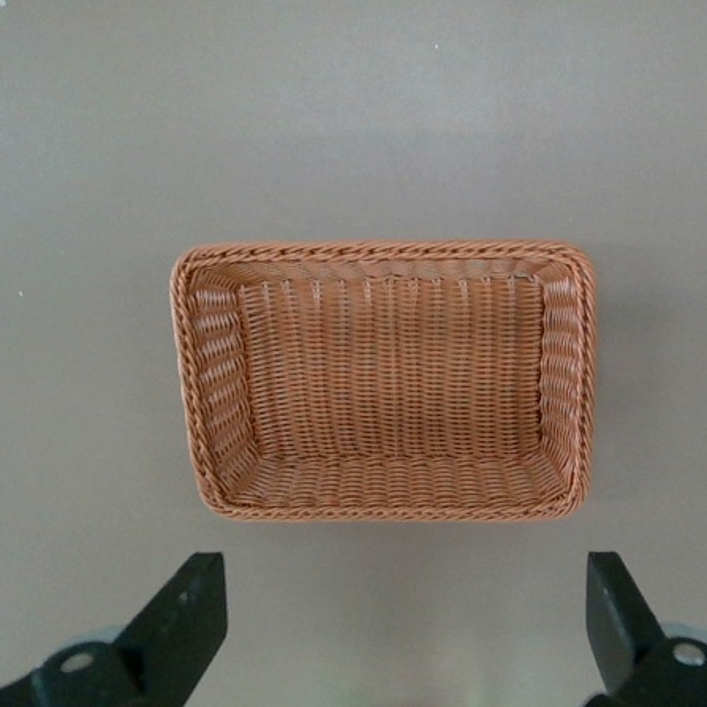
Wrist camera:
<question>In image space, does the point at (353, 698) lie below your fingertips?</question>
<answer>yes</answer>
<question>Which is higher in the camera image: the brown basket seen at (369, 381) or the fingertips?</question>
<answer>the brown basket seen at (369, 381)</answer>
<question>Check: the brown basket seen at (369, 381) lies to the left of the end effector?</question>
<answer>yes</answer>
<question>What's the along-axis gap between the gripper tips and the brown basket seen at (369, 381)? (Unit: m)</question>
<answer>0.399 meters</answer>
